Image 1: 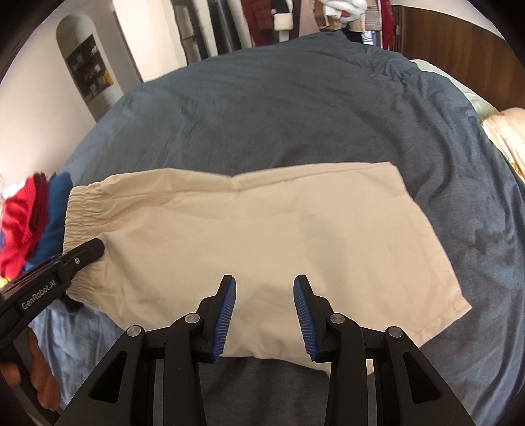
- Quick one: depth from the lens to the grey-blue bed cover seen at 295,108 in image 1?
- approx. 33.5 cm
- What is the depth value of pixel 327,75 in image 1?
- approx. 43.9 cm
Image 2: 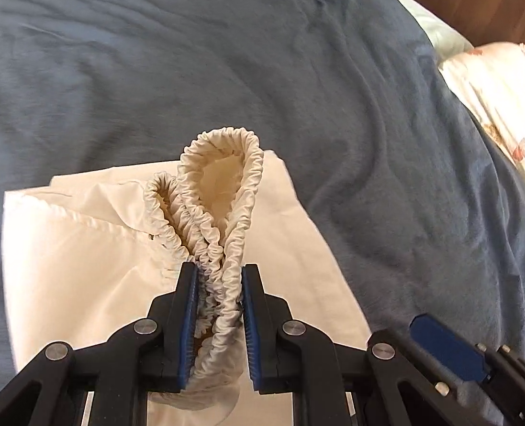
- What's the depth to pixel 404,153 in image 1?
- approx. 23.0 cm
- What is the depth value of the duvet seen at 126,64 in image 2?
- approx. 27.0 cm
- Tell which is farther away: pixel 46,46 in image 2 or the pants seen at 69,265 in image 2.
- pixel 46,46 in image 2
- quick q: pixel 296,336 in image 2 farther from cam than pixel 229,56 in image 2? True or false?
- false
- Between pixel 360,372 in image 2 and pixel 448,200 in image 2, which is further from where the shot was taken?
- pixel 448,200 in image 2
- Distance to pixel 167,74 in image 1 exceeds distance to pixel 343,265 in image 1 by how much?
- approx. 69.0 cm
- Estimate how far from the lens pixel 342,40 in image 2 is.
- approx. 37.4 cm
